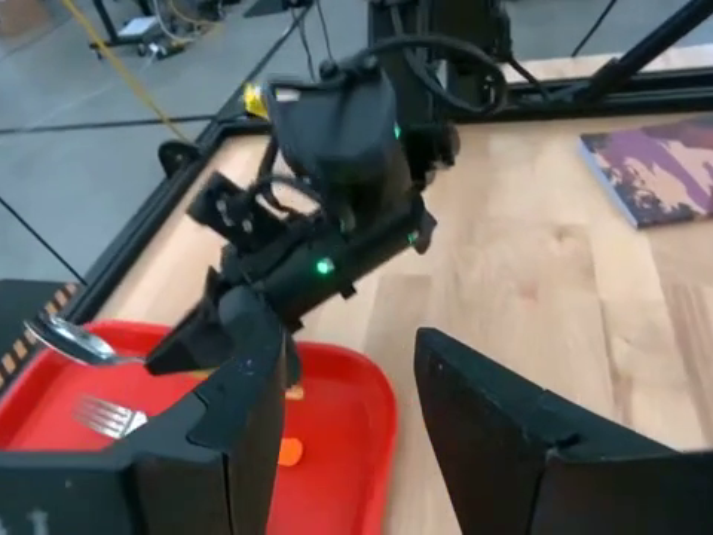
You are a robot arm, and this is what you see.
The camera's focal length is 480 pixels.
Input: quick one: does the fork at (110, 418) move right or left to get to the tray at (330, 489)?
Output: Right.
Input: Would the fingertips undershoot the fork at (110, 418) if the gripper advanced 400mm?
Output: No.
